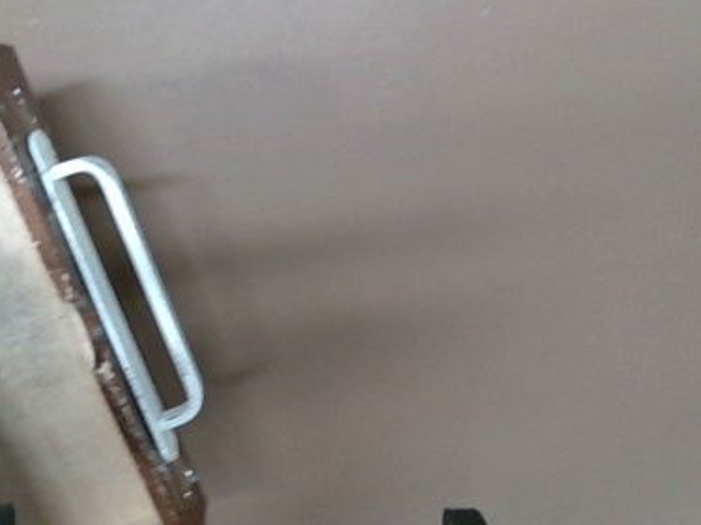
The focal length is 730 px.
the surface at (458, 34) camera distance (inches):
21.5
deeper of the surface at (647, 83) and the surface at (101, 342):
surface at (647, 83)
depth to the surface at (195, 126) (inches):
21.4
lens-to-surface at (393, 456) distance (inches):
25.6
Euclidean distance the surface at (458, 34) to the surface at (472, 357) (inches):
10.4
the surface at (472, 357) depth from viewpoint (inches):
24.7
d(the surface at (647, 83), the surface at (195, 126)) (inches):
13.7
